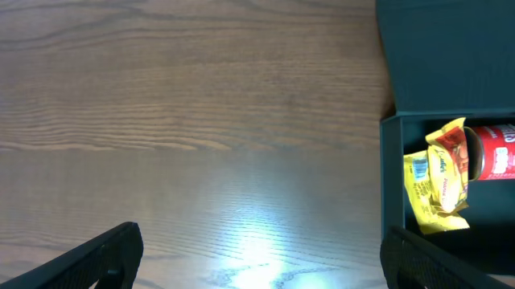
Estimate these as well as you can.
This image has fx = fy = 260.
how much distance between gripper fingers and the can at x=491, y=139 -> About 329 millimetres
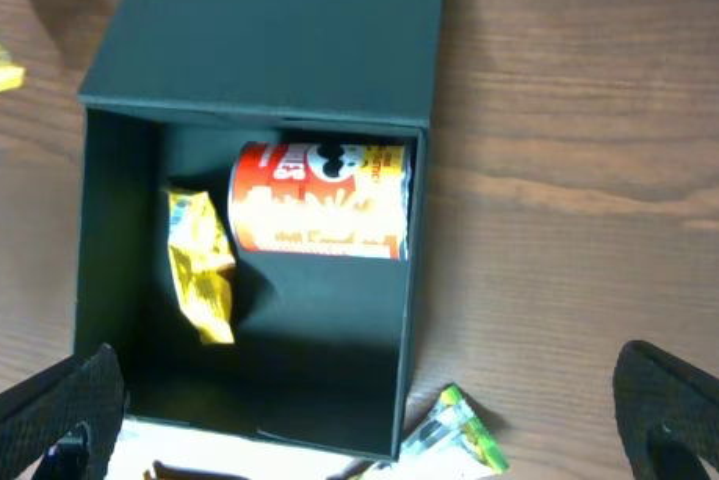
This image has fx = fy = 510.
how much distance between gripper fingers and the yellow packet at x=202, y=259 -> About 263 millimetres
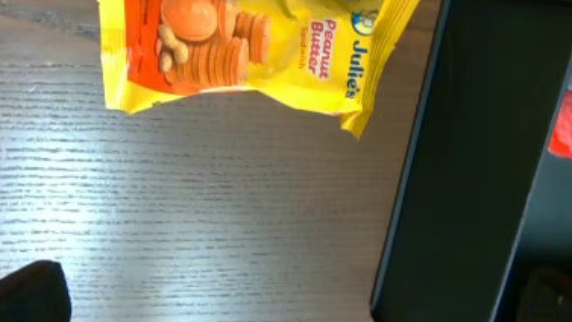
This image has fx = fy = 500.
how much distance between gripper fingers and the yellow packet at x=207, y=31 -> About 109 millimetres
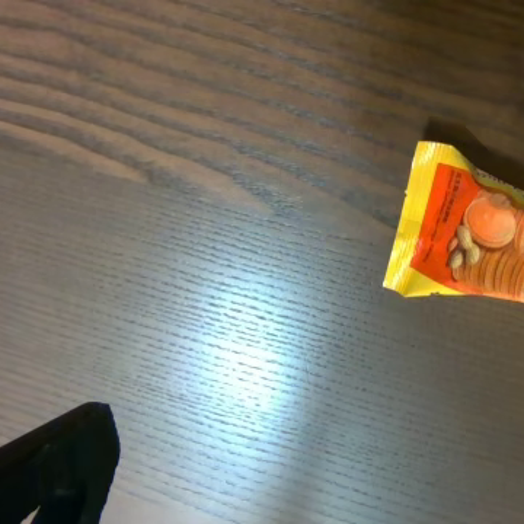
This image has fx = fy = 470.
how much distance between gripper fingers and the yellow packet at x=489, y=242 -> About 118 millimetres
